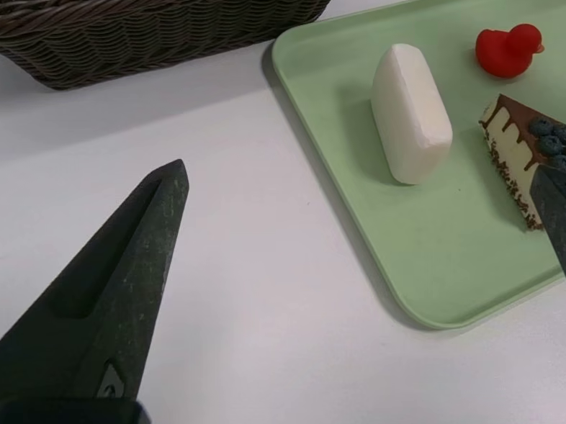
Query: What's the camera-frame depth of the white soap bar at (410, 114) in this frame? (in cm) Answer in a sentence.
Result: The white soap bar at (410, 114) has a depth from the camera of 29.9 cm.
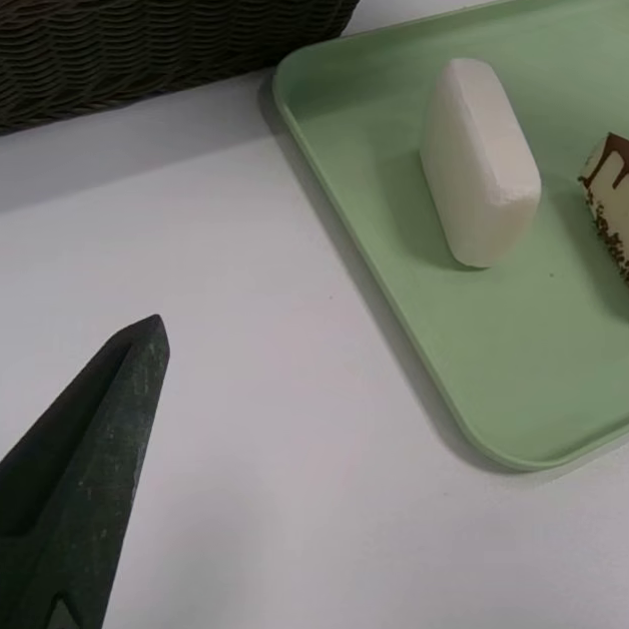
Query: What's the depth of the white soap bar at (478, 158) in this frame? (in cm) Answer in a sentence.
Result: The white soap bar at (478, 158) has a depth from the camera of 28.0 cm.
